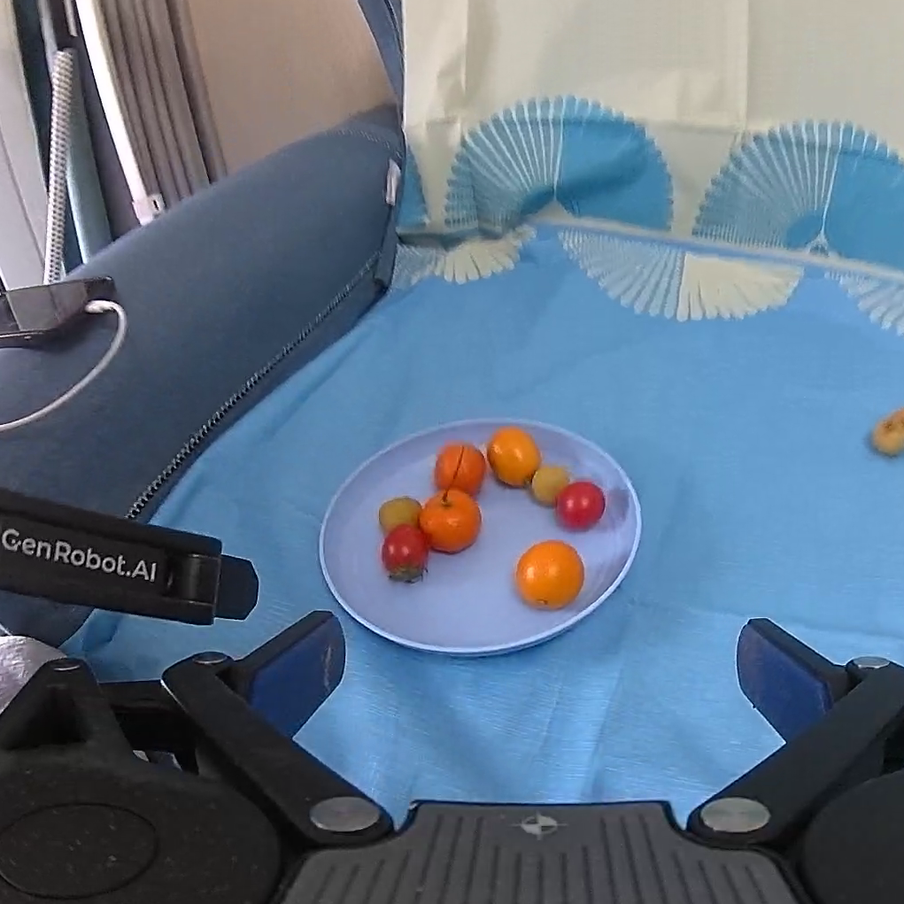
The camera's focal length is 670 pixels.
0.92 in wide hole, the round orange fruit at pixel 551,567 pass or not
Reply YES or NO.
NO.
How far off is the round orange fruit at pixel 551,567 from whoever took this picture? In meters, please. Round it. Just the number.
0.34
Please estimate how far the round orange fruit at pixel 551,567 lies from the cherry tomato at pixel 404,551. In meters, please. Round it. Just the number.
0.09
